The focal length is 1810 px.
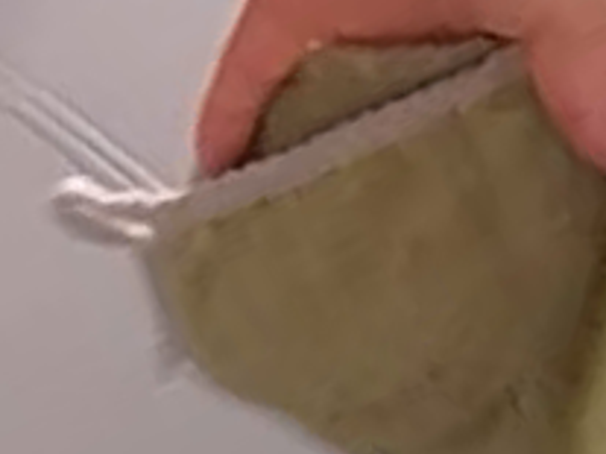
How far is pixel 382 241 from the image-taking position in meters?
0.42

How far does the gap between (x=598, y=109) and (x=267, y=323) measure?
0.349 ft

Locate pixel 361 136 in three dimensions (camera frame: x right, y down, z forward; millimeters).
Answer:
(13, -21, 414)

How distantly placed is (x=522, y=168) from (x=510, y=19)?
0.04 metres

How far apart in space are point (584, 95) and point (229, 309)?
0.374ft

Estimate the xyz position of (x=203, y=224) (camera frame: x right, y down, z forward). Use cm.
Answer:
(-2.4, -0.1, 44.2)

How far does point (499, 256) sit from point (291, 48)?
0.07 metres

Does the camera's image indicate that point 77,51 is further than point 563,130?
Yes

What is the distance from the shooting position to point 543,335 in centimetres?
41.9

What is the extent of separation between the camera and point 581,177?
401 millimetres

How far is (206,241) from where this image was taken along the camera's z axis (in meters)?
0.45

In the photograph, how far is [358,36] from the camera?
0.41 m

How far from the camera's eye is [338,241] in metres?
0.43

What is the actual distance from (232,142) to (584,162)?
0.293ft

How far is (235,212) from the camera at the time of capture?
436mm

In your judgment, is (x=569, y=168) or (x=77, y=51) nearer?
(x=569, y=168)

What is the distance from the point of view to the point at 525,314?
1.372 feet

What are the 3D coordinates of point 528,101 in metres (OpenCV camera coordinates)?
(0.050, -0.028, 0.397)

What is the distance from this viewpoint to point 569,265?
1.344 feet

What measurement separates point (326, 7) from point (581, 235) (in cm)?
7.7
